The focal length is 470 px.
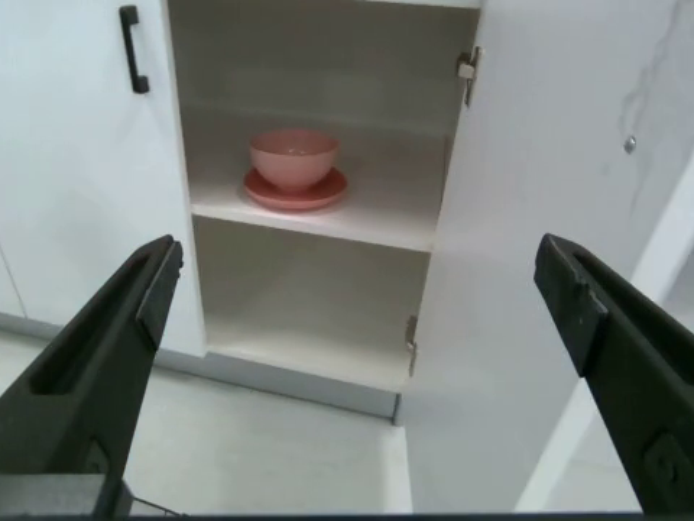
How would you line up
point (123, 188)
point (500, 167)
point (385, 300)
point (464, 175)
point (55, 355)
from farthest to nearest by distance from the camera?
1. point (385, 300)
2. point (123, 188)
3. point (464, 175)
4. point (500, 167)
5. point (55, 355)

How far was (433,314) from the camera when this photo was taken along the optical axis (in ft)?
2.09

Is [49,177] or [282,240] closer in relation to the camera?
[49,177]

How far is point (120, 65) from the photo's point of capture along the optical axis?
605 mm

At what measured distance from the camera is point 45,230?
0.79 metres

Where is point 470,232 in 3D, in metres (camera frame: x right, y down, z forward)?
(0.127, -0.029, 0.492)

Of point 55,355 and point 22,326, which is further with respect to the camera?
point 22,326

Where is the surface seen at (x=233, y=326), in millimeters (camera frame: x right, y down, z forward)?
(-222, 130, 924)

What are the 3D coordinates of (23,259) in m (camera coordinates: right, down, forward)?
(-0.591, -0.001, 0.842)

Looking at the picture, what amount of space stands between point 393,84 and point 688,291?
1.14m

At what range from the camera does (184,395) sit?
918 mm

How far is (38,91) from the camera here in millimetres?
655

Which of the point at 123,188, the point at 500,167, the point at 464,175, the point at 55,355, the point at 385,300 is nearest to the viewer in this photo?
the point at 55,355

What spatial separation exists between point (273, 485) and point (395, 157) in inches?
25.06

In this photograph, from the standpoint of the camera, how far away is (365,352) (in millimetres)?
884

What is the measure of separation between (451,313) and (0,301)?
0.90m

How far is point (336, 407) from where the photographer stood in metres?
0.92

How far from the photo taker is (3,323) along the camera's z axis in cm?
102.2

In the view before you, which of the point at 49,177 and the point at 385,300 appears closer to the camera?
the point at 49,177

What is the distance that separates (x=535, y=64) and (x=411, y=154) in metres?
0.60

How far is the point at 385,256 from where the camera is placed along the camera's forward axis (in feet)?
3.54

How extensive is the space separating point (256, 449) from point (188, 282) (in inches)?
12.83

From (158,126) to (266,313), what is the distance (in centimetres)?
43.7
